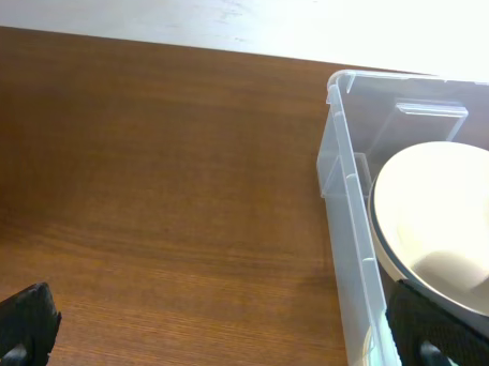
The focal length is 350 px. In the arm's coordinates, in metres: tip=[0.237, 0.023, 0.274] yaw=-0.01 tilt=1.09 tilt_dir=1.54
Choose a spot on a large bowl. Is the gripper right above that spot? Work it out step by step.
Large bowl: at (469, 219)
Going straight down, the gripper lands: below the picture
Offset right in the picture ≈ 0.304 m
Offset up in the picture ≈ 0.181 m
Picture right, in the arm's axes = (cos(yaw), sin(yaw)) = (cos(-0.01), sin(-0.01)) = (1.000, -0.010)
Picture up, in the arm's axes = (-sin(yaw), cos(yaw)) = (0.010, 1.000)
Move = offset right × picture right + offset up × picture up = 0.304 × (1.000, -0.010) + 0.181 × (0.010, 1.000) = (0.306, 0.178) m
New position = tip + move = (0.237, 0.023) + (0.306, 0.178) = (0.543, 0.201) m
Length of the move = √(0.306² + 0.178²) = 0.354 m
Lined up (within 0.02 m)? 0.354 ≥ 0.02, so no
